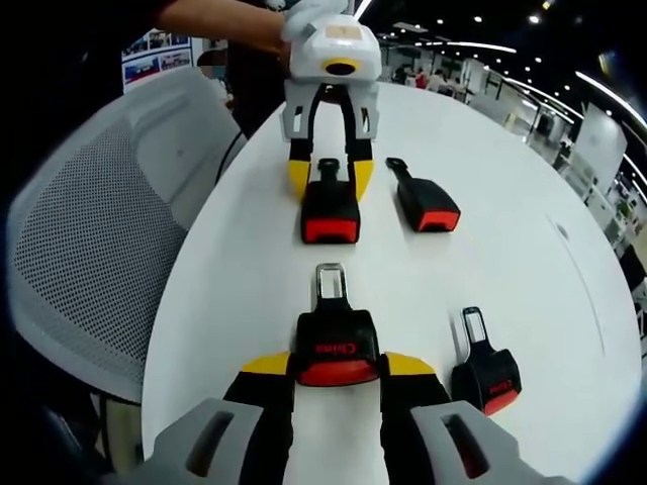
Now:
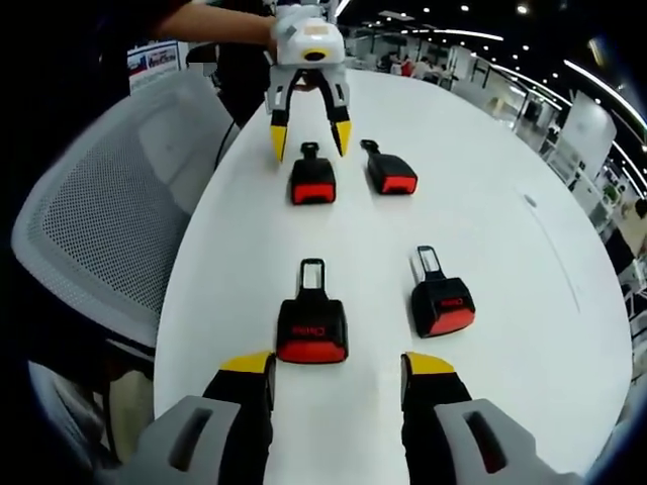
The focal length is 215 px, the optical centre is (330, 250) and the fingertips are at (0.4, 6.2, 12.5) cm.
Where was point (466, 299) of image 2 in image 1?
[514, 379]
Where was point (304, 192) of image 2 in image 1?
[320, 229]
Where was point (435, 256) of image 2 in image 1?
[481, 320]
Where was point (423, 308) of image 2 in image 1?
[466, 395]
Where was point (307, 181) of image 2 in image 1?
[324, 214]
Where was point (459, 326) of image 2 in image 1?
[502, 406]
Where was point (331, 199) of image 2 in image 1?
[353, 239]
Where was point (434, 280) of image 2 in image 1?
[480, 355]
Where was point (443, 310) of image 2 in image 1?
[491, 397]
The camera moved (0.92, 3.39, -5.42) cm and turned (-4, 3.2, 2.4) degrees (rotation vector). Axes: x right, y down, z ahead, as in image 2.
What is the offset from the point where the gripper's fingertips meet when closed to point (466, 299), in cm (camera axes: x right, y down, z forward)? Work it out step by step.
Match in image 1: (514, 379)
Lens distortion: too large to triangulate
Depth ≈ 14.8 cm
Right of the camera ≈ 11.1 cm
Down from the camera ≈ 4.0 cm
From the fingertips = (right, down, depth) - fingertips = (11.1, 4.0, 14.8) - (0.4, 6.2, 12.5) = (10.7, -2.2, 2.3) cm
If I closed now, would that point be between the fingertips? no
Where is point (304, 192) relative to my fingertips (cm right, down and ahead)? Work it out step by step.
Match in image 1: (320, 229)
Lens distortion: too large to triangulate
Depth ≈ 23.2 cm
Right of the camera ≈ -2.9 cm
Down from the camera ≈ -6.5 cm
From the fingertips = (right, down, depth) - fingertips = (-2.9, -6.5, 23.2) - (0.4, 6.2, 12.5) = (-3.3, -12.7, 10.7) cm
If I closed now, would that point be between the fingertips? no
